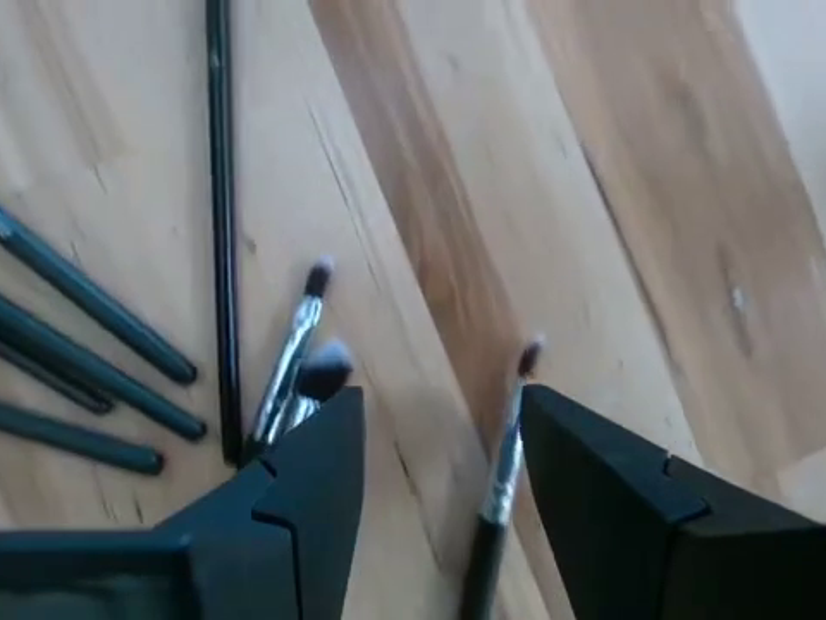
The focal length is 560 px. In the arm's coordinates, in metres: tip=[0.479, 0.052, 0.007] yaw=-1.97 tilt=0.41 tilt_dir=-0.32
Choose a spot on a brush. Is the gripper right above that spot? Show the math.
Brush: at (310, 307)
Spot straight below the gripper: (450, 399)
Offset right in the image ≈ -0.030 m
Offset up in the image ≈ 0.020 m
Image right, in the arm's axes = (cos(yaw), sin(yaw)) = (cos(-1.97), sin(-1.97)) = (-0.389, -0.921)
Image up, in the arm's axes = (-sin(yaw), cos(yaw)) = (0.921, -0.389)
Move = offset right × image right + offset up × image up = -0.030 × (-0.389, -0.921) + 0.020 × (0.921, -0.389) = (0.030, 0.020) m
Target = tip + move = (0.479, 0.052) + (0.030, 0.020) = (0.509, 0.072) m
Length of the move = √(0.030² + 0.020²) = 0.036 m
Lined up (within 0.02 m)? 0.036 ≥ 0.02, so no
